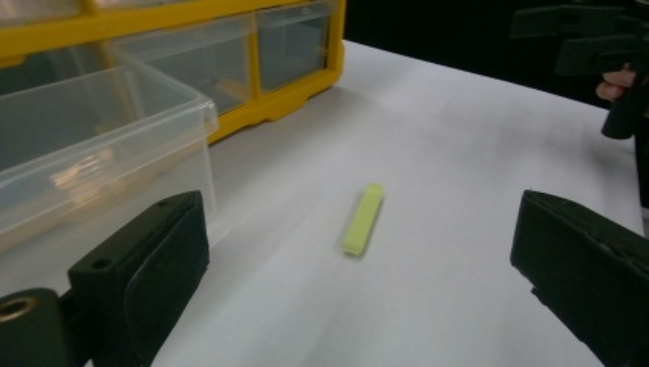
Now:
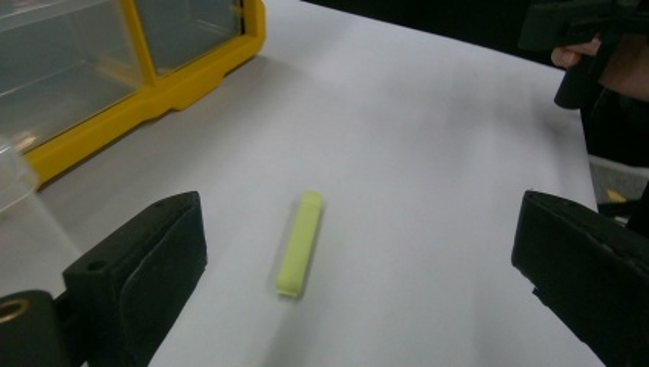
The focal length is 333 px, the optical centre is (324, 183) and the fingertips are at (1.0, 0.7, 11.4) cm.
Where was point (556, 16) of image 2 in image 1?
[587, 47]
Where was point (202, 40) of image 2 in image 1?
[291, 72]
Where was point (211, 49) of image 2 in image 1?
[299, 78]
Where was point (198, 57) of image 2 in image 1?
[289, 83]
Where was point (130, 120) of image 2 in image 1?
[236, 123]
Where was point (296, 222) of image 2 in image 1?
[360, 204]
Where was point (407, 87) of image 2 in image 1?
[462, 118]
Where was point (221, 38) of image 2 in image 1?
[306, 71]
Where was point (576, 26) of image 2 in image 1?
[604, 56]
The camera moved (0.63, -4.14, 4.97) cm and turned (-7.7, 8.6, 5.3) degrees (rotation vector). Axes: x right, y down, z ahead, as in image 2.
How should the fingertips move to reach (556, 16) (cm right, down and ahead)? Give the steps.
Same point in image 1: (587, 47)
Lens distortion: small
Without the rotation = (587, 47) rotated by (7.7, -8.6, -5.3) degrees = (514, -13)
Shift in x = 514 − 556 = -42 px
Pixels from centre = 514 − 324 = 190 px
Depth = (focal length × move right − pixels from centre × move ahead) / shift = (333 × 0.63 − 190 × 4.97) / (-42) = (209.79 − 944.3) / (-42) = -734.51 / (-42) = 17.5 cm
Right of the camera ≈ 12.3 cm
Down from the camera ≈ -8.9 cm
Offset = (right, down, depth) − fingertips = (12.3, -8.9, 17.5) − (1.0, 0.7, 11.4) = (11.3, -9.6, 6.1) cm
Is that point where the fingertips would close? no
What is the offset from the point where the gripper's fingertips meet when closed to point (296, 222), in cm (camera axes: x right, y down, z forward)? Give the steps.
Same point in image 1: (360, 204)
Lens distortion: small
Without the rotation = (360, 204) rotated by (7.7, -8.6, -5.3) degrees = (310, 158)
Shift in y = 158 − 222 = -64 px
Pixels from centre = 158 − 183 = -25 px
Depth = (focal length × move down − pixels from centre × move ahead) / shift = (333 × (-4.14) − (-25) × 4.97) / (-64) = (-1378.62 − (-124.25)) / (-64) = -1254.37 / (-64) = 19.6 cm
Right of the camera = (x − centre x) × depth / focal length = (296 − 324) × 19.6 / 333 = -1.6 cm
Down from the camera = (y − centre y) × depth / focal length = (222 − 183) × 19.6 / 333 = 2.3 cm
Offset = (right, down, depth) − fingertips = (-1.6, 2.3, 19.6) − (1.0, 0.7, 11.4) = (-2.6, 1.6, 8.2) cm
Is that point where the fingertips would close? no
